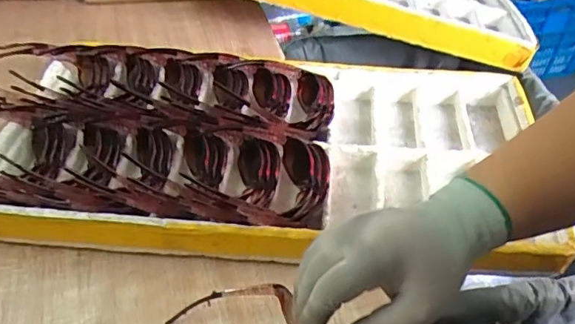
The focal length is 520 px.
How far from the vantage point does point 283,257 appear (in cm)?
60.1

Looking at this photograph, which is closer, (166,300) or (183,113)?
(166,300)

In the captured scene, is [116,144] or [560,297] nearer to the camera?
[560,297]

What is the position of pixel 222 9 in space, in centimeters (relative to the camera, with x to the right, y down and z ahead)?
(-12.9, -30.7, 110.0)

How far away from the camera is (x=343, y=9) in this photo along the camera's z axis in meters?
0.941

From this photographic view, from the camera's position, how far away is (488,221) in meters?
0.364

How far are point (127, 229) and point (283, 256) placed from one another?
0.580 feet

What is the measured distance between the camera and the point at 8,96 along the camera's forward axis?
0.722m

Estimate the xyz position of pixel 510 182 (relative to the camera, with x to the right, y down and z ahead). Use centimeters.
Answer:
(17.9, 1.7, 40.7)

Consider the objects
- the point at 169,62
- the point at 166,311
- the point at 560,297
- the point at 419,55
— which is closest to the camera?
the point at 166,311

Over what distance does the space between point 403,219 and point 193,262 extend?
330 mm

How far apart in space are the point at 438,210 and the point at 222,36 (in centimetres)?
74.0

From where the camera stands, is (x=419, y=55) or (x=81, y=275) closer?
(x=81, y=275)

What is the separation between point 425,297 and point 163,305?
342 millimetres

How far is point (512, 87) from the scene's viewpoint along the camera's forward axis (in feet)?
2.649

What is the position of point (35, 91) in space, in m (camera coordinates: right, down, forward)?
(-0.335, -0.092, 0.734)

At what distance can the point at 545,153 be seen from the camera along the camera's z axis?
0.403 meters

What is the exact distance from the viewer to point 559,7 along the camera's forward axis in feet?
7.639

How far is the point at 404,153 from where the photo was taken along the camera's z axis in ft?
2.409

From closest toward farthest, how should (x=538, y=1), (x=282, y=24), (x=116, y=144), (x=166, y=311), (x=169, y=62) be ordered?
(x=166, y=311) → (x=116, y=144) → (x=169, y=62) → (x=282, y=24) → (x=538, y=1)

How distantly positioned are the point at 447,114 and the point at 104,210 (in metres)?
0.544

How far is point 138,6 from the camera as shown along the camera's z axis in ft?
3.430

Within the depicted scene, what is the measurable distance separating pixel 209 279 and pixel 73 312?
0.147 meters
